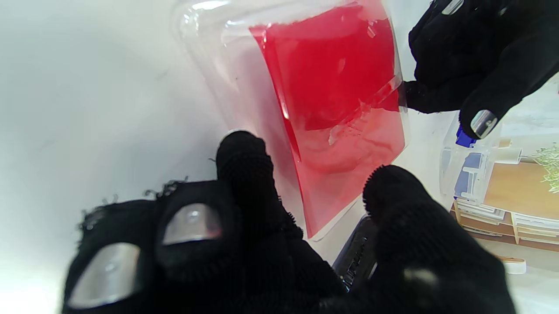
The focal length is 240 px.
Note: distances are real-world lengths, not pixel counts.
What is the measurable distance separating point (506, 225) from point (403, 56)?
657 mm

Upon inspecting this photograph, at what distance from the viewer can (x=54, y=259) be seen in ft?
0.287

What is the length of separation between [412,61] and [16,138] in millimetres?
350

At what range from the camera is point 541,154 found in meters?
0.662

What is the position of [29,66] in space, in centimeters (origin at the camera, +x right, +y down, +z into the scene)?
(-7.9, -3.1, 7.6)

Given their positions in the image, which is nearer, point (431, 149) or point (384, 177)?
point (384, 177)

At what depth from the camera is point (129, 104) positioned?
9.7cm

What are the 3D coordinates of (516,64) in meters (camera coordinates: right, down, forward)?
(0.144, -0.056, 0.137)

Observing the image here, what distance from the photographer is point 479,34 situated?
0.163 m

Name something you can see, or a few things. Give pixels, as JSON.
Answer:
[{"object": "clear wall", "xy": [219, 65]}]

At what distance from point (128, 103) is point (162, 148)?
23 mm

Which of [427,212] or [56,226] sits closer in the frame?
[427,212]

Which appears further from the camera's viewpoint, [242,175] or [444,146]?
[444,146]

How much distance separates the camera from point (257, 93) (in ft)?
0.456

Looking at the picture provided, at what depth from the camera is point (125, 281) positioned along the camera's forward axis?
0.047 metres

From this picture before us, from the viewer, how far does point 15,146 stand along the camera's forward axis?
0.251 ft

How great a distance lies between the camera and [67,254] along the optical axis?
0.090 meters

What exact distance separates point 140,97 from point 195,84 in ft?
0.084
